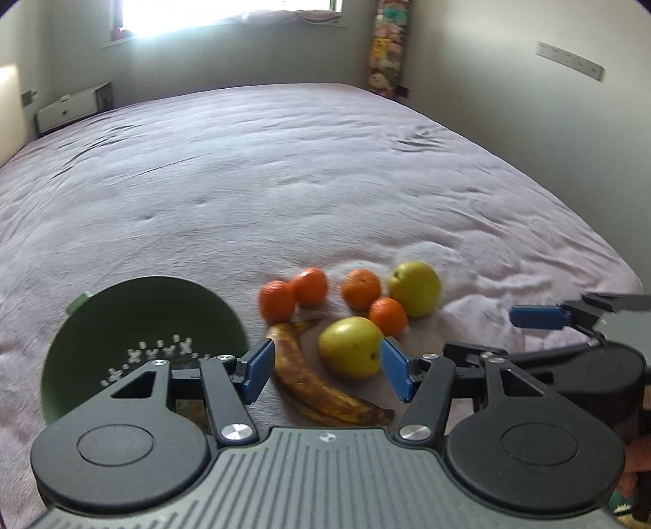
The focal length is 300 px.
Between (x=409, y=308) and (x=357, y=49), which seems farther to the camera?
(x=357, y=49)

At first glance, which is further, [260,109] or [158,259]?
[260,109]

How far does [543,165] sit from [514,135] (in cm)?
26.8

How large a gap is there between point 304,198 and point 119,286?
34.5 cm

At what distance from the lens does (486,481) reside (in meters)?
0.04

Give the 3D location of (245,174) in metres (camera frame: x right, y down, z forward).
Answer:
(-0.164, -0.196, 0.571)

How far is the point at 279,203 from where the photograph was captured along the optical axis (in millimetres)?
497

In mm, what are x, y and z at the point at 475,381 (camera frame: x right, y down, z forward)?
(50, 37, 89)

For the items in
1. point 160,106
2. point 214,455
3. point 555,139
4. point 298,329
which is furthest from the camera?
point 555,139

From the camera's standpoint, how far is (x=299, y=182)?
0.56 meters

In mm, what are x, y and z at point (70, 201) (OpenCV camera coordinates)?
(-576, -158, 485)

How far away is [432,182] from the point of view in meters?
0.61

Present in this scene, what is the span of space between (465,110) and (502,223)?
168.4cm

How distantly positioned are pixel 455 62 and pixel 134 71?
2242mm

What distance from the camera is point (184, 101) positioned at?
108.5 centimetres

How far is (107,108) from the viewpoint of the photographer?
1.39m

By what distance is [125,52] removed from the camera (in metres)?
1.31

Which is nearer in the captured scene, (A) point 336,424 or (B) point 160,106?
(A) point 336,424

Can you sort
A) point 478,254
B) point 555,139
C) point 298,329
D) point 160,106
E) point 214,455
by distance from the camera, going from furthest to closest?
1. point 555,139
2. point 160,106
3. point 478,254
4. point 298,329
5. point 214,455

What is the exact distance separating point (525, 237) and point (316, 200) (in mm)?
409

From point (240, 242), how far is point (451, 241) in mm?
327

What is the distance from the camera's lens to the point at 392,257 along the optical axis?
421 mm

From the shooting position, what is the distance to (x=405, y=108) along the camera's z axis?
3.890 ft
